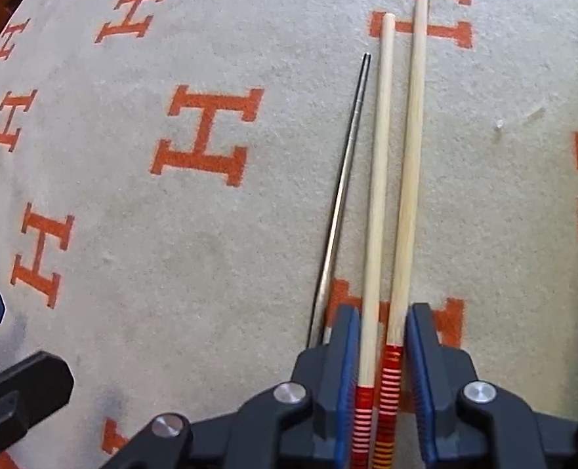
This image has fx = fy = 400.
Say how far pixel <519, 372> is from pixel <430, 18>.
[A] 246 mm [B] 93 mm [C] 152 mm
C

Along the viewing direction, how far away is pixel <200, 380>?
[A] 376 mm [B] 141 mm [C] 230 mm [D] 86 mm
B

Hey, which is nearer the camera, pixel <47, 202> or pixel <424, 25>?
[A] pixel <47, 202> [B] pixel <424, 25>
B

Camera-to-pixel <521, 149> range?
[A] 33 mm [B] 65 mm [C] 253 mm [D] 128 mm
D

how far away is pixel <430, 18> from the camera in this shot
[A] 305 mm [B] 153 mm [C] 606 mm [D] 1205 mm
B

